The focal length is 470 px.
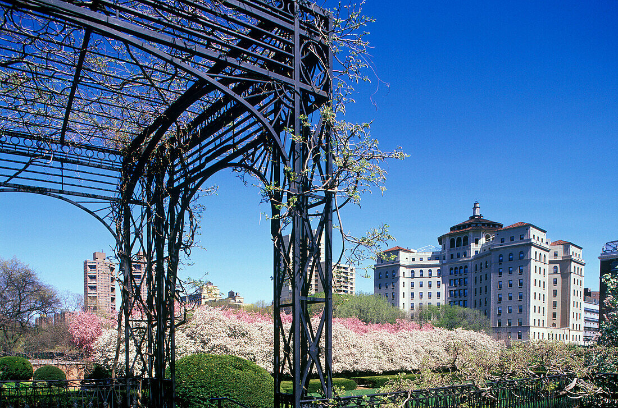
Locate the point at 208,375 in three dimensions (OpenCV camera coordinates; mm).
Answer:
(-1822, 3124, 8555)

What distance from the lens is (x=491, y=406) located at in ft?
21.9

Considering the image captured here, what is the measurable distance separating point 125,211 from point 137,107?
2170mm

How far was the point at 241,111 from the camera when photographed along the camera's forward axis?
566 cm

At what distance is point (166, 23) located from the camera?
162 inches

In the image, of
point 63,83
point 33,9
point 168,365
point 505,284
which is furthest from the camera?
point 505,284

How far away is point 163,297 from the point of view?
6.90 m

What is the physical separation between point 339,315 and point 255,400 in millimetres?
29891

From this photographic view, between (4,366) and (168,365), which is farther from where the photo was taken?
(4,366)

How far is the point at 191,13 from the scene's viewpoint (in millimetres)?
4285

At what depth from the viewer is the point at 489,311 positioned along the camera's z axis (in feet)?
212

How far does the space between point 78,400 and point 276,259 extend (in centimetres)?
811

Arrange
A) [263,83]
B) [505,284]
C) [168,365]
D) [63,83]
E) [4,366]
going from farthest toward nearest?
[505,284] > [4,366] > [168,365] > [63,83] > [263,83]

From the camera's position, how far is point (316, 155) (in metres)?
4.51

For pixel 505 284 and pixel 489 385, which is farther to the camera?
pixel 505 284

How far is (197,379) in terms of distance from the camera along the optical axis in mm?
8445

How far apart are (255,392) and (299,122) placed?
6245 millimetres

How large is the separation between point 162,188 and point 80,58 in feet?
8.22

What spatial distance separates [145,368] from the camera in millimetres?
7480

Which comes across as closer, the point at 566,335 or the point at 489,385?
the point at 489,385

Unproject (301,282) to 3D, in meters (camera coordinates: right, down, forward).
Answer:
(-0.07, 0.73, 4.37)

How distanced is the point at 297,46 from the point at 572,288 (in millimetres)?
72967

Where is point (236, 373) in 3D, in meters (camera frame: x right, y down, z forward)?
(-1.34, 3.16, 8.77)
